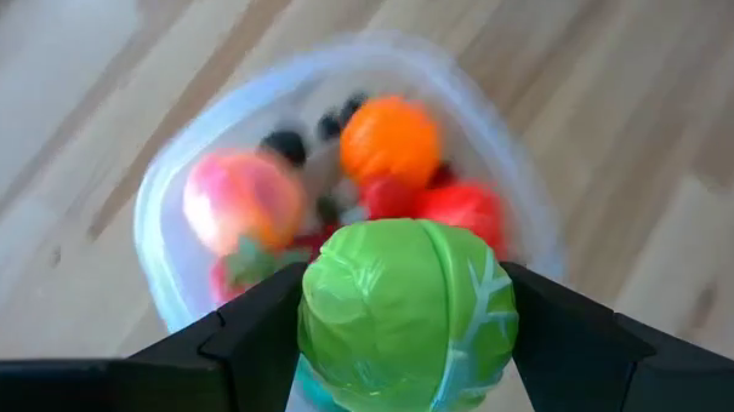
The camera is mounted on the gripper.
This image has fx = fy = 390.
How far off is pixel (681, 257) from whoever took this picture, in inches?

9.7 inches

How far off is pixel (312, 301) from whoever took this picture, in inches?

3.1 inches

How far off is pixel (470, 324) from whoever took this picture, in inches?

3.0 inches

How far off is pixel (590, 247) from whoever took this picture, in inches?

9.6 inches

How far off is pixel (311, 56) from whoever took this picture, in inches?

9.7 inches

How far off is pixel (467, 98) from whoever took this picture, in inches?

9.8 inches

